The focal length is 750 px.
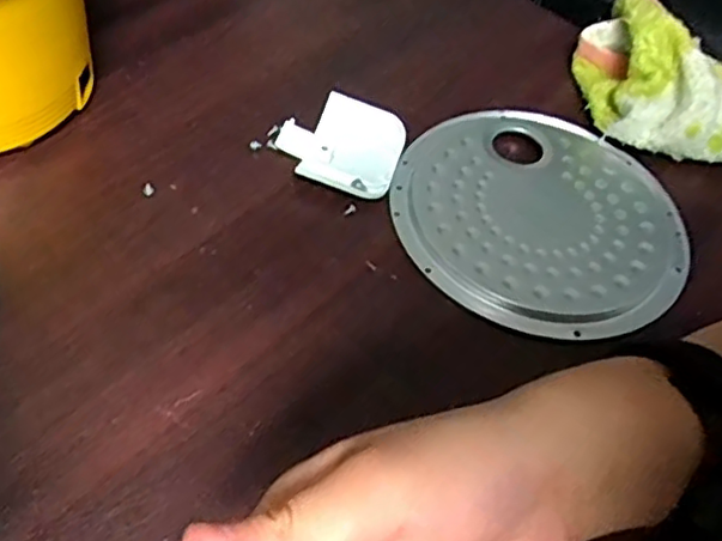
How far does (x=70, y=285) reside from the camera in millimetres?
409

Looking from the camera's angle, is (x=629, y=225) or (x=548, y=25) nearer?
(x=629, y=225)

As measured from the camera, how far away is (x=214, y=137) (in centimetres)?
49.7

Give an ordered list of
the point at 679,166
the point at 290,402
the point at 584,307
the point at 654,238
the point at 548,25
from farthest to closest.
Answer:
the point at 548,25
the point at 679,166
the point at 654,238
the point at 584,307
the point at 290,402

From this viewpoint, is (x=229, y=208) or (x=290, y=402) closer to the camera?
(x=290, y=402)

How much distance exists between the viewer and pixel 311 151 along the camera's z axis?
19.51 inches

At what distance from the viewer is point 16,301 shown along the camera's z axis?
397 mm

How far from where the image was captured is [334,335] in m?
0.417

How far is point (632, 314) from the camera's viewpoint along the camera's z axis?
17.36 inches

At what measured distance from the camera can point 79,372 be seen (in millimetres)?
378

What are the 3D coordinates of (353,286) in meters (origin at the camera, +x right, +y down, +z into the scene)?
(-0.004, 0.009, 0.440)

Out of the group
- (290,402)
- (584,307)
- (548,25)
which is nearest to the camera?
(290,402)

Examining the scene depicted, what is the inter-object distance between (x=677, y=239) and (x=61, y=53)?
0.407 m

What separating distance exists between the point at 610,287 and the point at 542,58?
237mm

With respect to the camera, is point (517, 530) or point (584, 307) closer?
point (517, 530)

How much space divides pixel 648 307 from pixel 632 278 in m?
0.021

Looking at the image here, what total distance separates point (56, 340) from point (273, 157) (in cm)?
18.5

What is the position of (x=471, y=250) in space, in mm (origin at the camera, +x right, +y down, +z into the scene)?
(66, -12, 457)

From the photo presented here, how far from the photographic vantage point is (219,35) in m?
0.567

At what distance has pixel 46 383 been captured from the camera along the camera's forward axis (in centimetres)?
37.2

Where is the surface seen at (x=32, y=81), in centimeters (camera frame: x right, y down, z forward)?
(-20.1, -11.6, 43.9)

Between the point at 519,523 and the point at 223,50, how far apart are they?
1.424 ft

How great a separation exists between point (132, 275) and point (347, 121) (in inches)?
7.14
